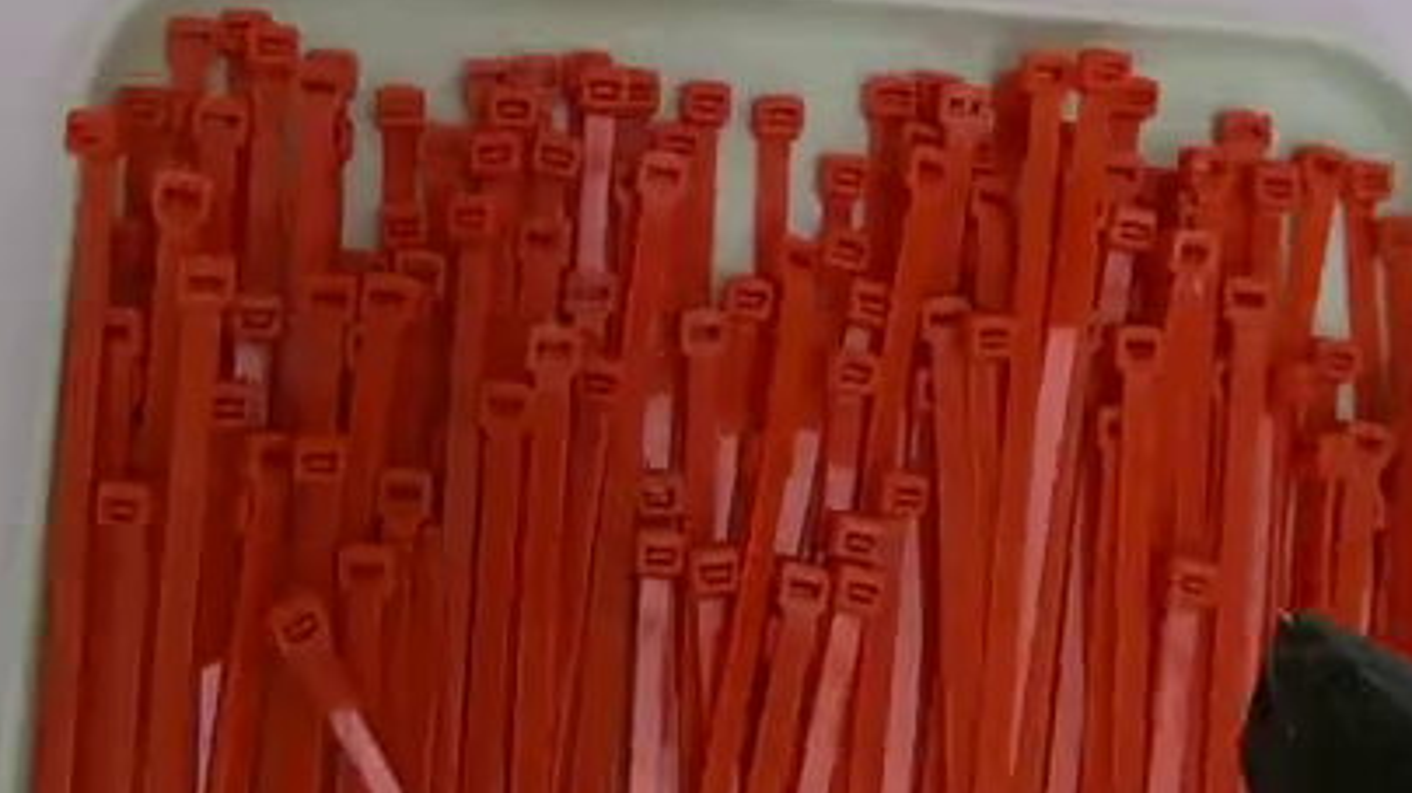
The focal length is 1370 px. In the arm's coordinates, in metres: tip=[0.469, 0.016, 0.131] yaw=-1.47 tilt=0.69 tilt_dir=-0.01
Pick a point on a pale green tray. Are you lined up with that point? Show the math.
Pale green tray: at (173, 19)
Going straight down, the gripper lands at: (508, 589)
Gap right in the picture ≈ -0.062 m
Gap up in the picture ≈ 0.101 m
Picture right, in the arm's axes = (cos(yaw), sin(yaw)) = (cos(-1.47), sin(-1.47)) = (0.101, -0.995)
Picture up, in the arm's axes = (-sin(yaw), cos(yaw)) = (0.995, 0.101)
Move = gap right × picture right + gap up × picture up = -0.062 × (0.101, -0.995) + 0.101 × (0.995, 0.101) = (0.094, 0.072) m
New position = tip + move = (0.469, 0.016) + (0.094, 0.072) = (0.563, 0.088) m
Distance to move = √(0.094² + 0.072²) = 0.118 m
Lined up (within 0.02 m)? 0.118 ≥ 0.02, so no
